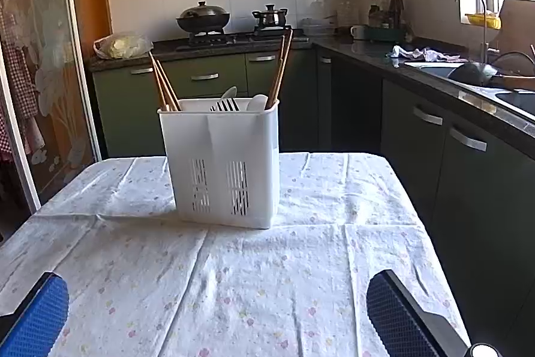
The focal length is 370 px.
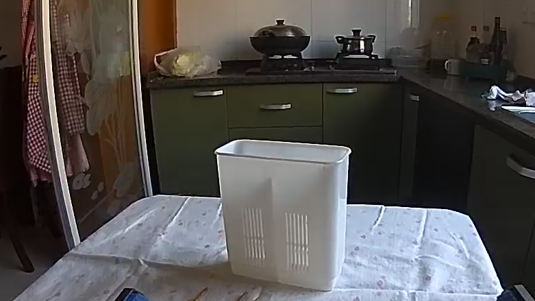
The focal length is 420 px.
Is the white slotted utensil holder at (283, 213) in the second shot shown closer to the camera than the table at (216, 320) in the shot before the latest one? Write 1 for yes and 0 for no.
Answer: 0
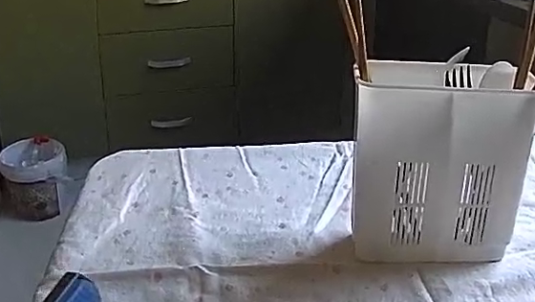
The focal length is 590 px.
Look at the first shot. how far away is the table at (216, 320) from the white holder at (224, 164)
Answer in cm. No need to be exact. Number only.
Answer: 19
